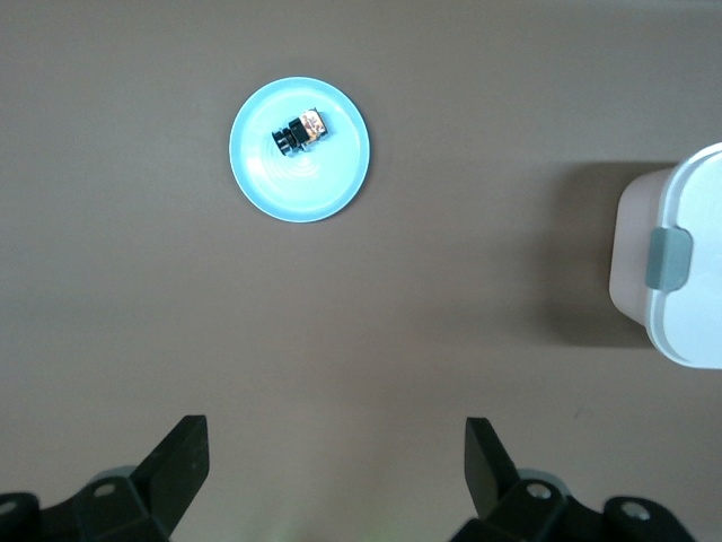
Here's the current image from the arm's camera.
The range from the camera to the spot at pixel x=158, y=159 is 59.6 centimetres.
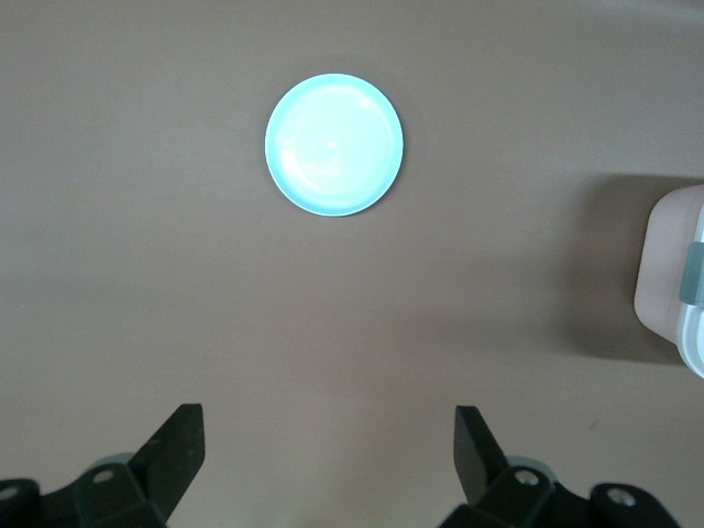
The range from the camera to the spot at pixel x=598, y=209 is 57.4 centimetres.
